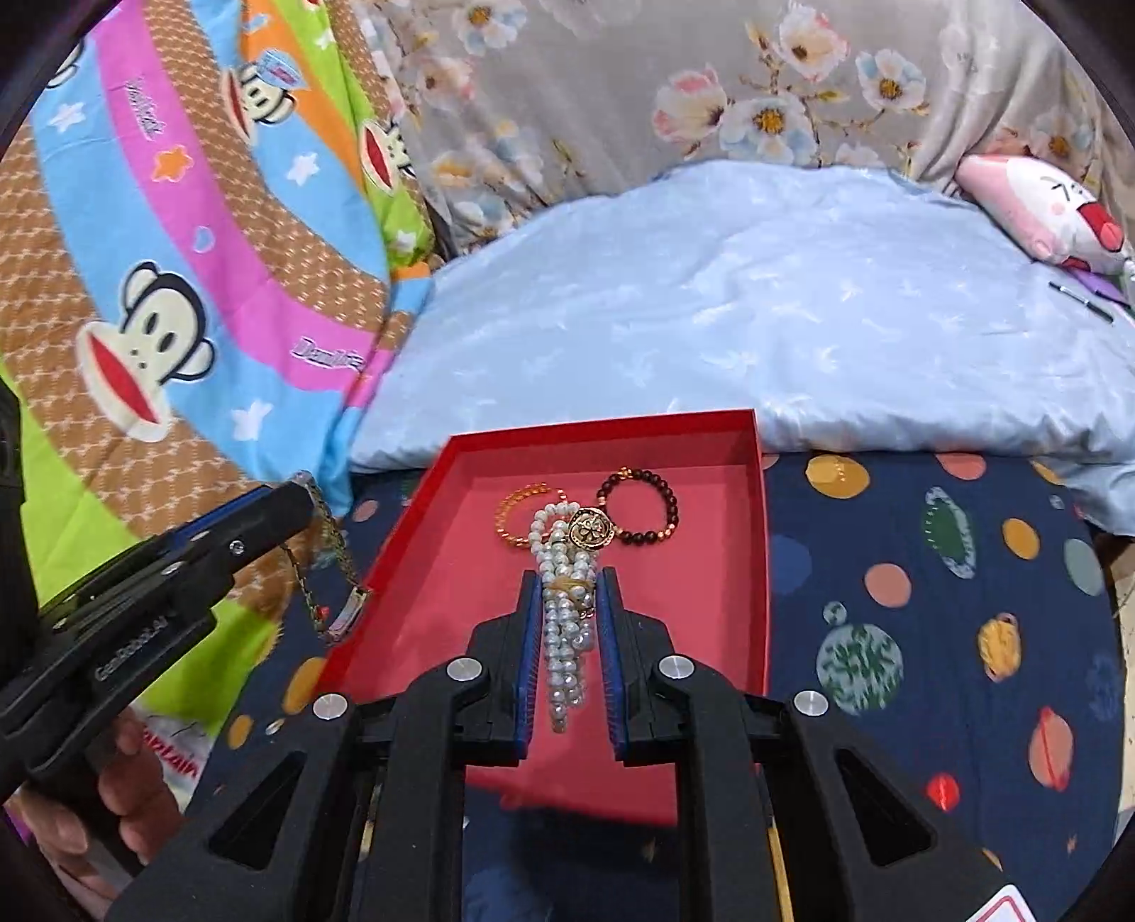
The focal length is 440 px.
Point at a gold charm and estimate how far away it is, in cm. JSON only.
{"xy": [589, 530], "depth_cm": 14.3}
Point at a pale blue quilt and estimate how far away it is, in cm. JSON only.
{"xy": [865, 308], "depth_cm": 34.4}
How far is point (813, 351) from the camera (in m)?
0.32
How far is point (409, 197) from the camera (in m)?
0.75
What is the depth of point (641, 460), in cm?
31.9
